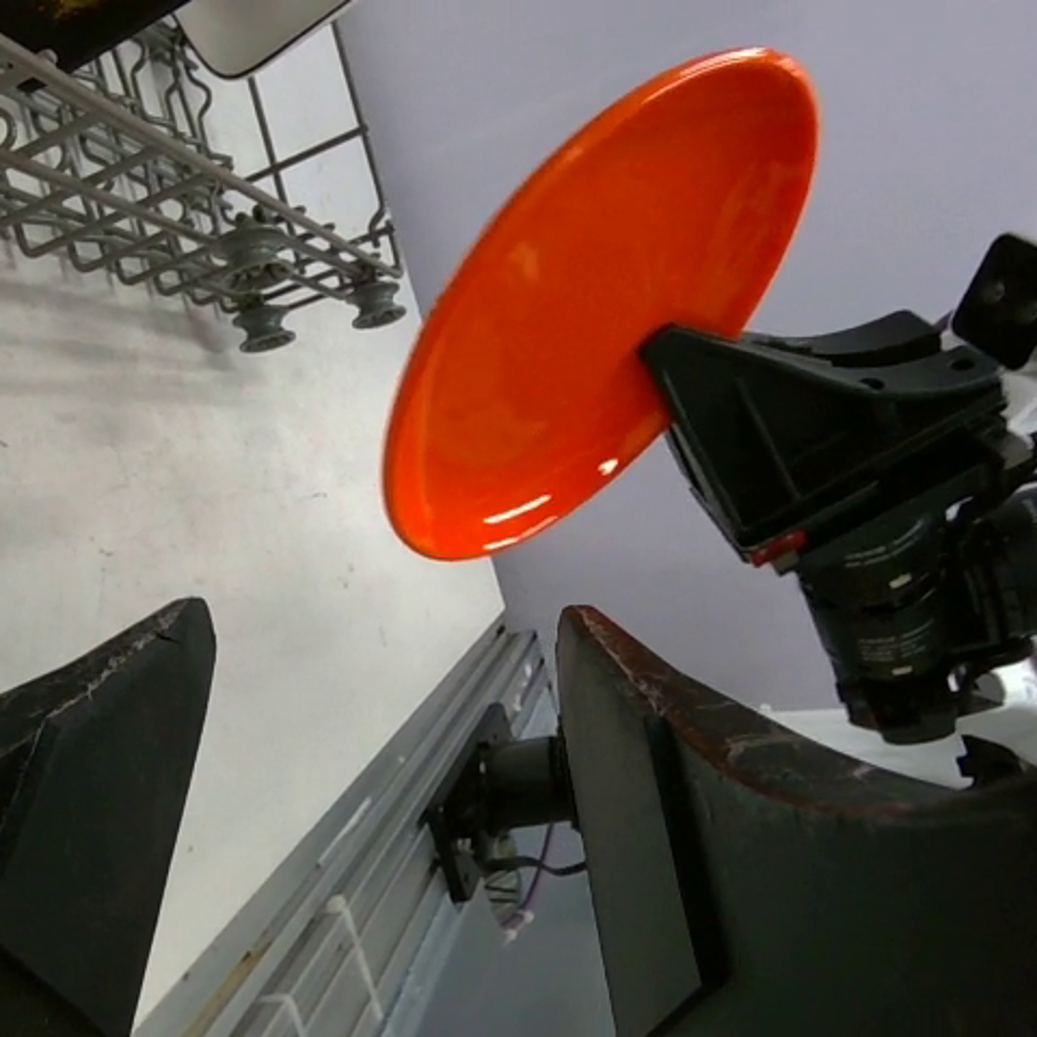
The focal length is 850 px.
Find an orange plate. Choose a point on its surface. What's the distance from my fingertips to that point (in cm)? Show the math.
Where the fingertips would meet: pixel (381, 622), depth: about 14.9 cm
Orange plate: pixel (660, 221), depth: about 22.8 cm
Ahead = object depth - fingertip depth = 22.8 - 14.9 = 7.9 cm
Right of the fingertips: about 7.2 cm
Down from the fingertips: about -9.9 cm
Distance = sqrt(ahead^2 + right^2 + down^2) = sqrt(7.9^2 + 7.2^2 + (-9.9)^2) = 14.6 cm
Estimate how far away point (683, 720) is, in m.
0.090
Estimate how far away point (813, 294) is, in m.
0.778
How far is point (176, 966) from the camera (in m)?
0.304
